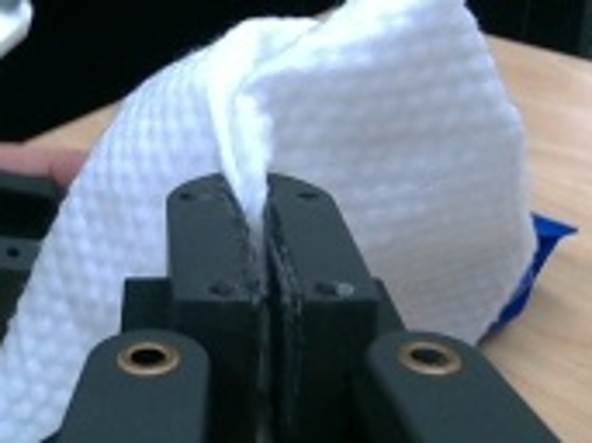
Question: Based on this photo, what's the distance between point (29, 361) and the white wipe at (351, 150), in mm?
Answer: approx. 61 mm

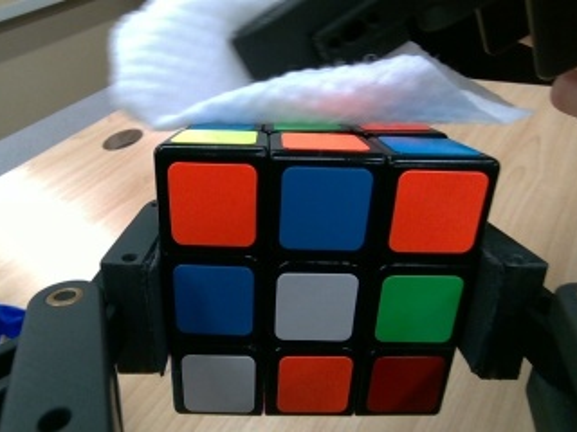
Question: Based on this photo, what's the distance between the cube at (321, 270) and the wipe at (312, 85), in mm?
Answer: approx. 52 mm

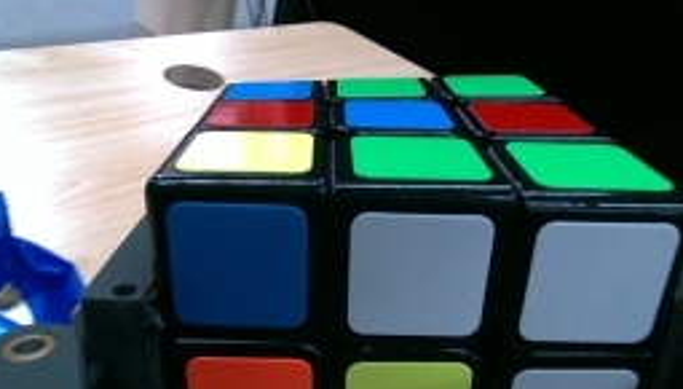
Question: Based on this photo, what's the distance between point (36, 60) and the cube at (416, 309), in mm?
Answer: approx. 453 mm

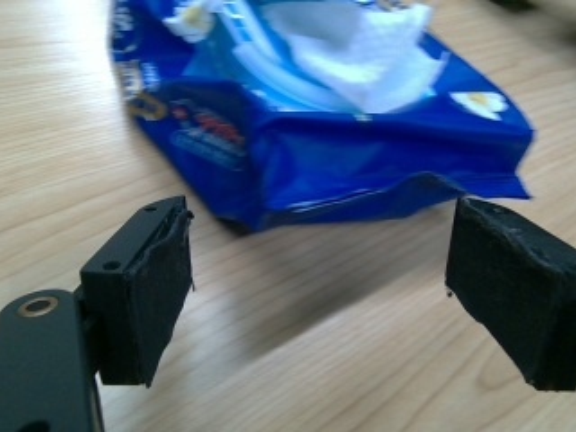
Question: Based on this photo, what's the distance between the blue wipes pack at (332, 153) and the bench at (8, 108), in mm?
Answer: approx. 136 mm

